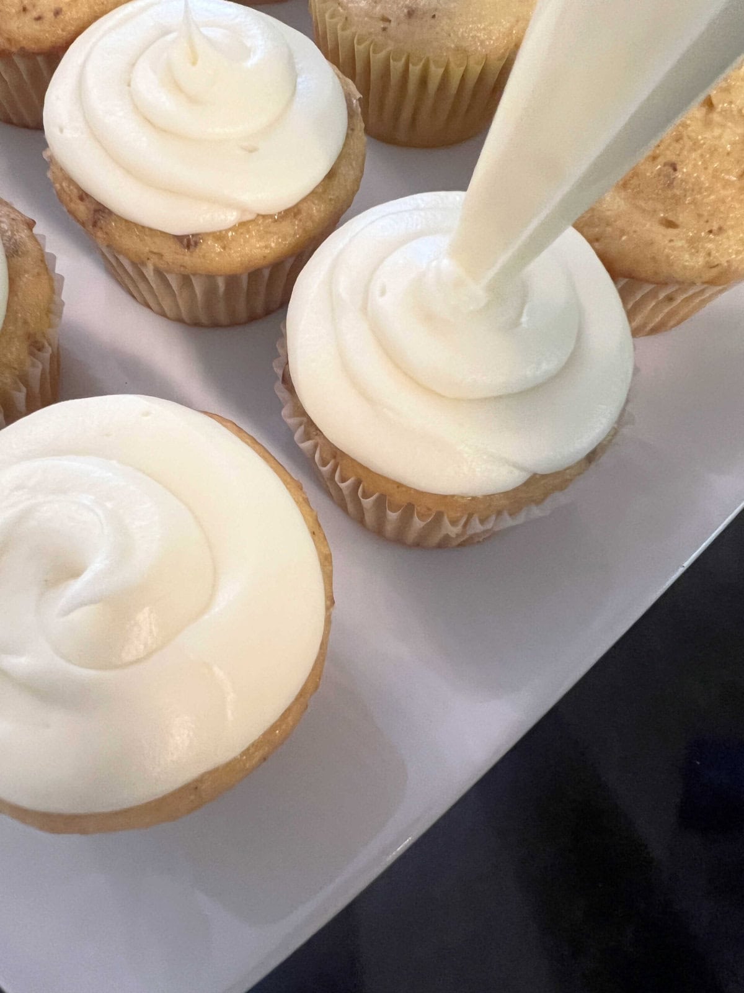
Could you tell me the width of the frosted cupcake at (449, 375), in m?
0.067 m

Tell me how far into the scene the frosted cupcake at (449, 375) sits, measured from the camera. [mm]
175 mm

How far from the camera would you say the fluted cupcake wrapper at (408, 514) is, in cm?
19.1 cm

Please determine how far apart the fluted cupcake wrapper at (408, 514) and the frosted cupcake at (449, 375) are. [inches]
1.2 in

